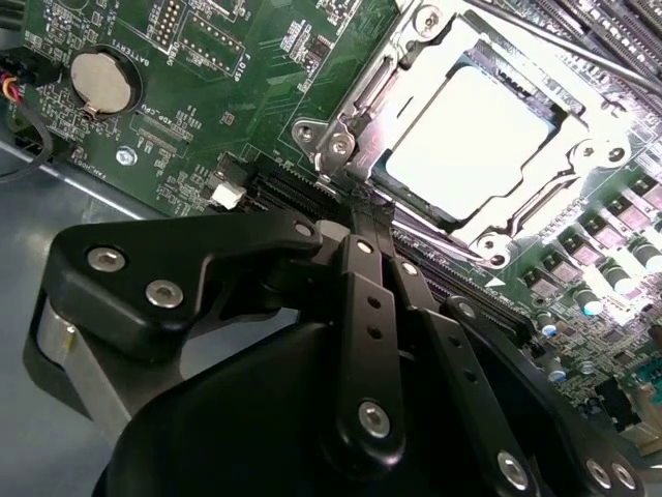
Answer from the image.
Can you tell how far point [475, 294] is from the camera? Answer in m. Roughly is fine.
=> approx. 0.17 meters
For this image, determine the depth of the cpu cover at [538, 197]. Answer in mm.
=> approx. 148 millimeters
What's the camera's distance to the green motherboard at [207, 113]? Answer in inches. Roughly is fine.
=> approx. 6 inches
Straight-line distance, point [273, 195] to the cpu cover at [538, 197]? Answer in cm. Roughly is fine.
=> approx. 10 centimeters
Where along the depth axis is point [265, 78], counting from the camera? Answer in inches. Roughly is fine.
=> approx. 5 inches
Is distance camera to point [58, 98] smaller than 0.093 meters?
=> nope
